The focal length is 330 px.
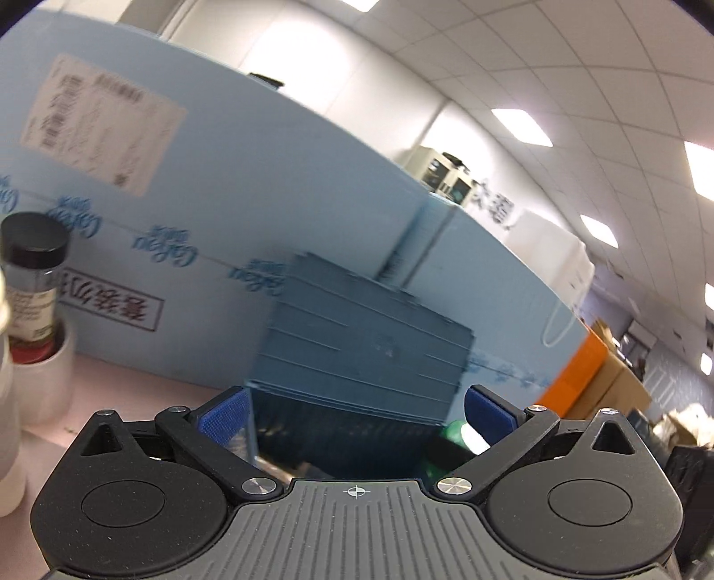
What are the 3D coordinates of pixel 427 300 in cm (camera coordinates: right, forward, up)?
(6.8, 32.1, 0.7)

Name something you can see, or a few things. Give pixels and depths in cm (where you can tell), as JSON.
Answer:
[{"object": "black cap", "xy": [34, 242]}, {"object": "white cup", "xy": [46, 379]}, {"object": "green jar", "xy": [459, 435], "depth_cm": 30.3}]

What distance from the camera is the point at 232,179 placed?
22.1 centimetres

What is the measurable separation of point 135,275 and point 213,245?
0.236 ft

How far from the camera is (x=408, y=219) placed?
0.970 ft

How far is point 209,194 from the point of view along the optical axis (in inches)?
8.64

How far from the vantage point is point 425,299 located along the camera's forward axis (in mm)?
319

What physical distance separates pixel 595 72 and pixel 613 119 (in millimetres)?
518

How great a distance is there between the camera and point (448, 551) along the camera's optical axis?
0.04 meters

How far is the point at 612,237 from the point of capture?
381.6 centimetres

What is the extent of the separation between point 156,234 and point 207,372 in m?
0.15

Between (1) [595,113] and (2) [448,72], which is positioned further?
(2) [448,72]

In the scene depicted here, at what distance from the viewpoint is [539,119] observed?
8.569 feet

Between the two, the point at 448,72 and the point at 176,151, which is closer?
the point at 176,151

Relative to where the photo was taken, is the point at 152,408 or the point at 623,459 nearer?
the point at 623,459

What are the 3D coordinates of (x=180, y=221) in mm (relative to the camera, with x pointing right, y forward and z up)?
(-134, 220, 66)

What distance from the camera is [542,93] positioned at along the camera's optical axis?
7.001 ft

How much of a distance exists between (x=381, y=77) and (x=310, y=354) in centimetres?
406.9
